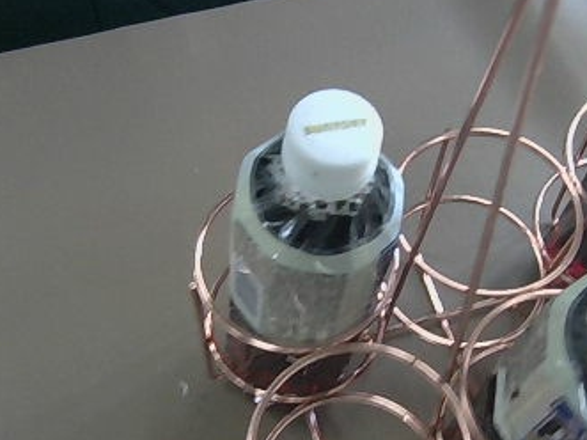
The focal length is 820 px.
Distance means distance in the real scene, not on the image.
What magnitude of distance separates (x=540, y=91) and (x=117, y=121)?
0.905ft

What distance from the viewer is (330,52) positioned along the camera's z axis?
0.57m

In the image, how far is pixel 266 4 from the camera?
58.8cm

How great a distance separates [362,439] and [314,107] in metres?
0.22

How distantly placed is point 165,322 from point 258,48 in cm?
20.8

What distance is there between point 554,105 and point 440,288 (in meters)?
0.16

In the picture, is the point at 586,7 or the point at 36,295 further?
the point at 586,7

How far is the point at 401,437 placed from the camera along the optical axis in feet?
1.39

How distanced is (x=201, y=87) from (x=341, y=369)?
23.3 centimetres

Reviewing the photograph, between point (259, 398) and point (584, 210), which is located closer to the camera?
point (584, 210)

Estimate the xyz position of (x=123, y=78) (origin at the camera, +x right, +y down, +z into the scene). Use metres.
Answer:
(-0.110, -0.091, 0.551)

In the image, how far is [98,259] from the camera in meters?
0.48

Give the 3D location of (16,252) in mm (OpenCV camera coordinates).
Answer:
(-159, 19, 481)

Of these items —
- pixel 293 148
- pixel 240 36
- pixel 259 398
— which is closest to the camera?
pixel 293 148

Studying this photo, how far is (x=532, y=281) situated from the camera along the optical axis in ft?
1.55

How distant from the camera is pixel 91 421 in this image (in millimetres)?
428

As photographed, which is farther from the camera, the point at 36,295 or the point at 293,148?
the point at 36,295

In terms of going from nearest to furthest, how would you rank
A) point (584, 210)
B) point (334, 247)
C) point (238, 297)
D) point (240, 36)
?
point (334, 247) < point (238, 297) < point (584, 210) < point (240, 36)

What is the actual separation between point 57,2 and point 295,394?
0.35 meters

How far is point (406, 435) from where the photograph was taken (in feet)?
1.39

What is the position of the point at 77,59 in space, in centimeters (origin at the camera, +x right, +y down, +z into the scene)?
(-14.2, -10.5, 55.9)

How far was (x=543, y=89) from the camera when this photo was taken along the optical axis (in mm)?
550

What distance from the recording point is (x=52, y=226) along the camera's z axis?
0.49 metres
